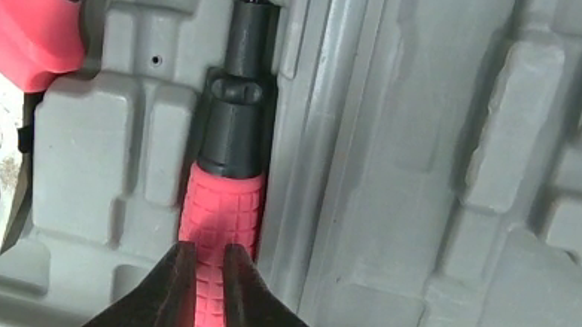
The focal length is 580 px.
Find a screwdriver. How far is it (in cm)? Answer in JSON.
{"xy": [226, 176], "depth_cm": 14.4}
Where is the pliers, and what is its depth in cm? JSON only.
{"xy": [2, 46], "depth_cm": 14.5}
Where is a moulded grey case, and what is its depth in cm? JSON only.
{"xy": [491, 180], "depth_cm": 13.9}
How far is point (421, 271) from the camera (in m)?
0.16
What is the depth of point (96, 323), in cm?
9.4
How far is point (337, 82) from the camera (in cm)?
13.2
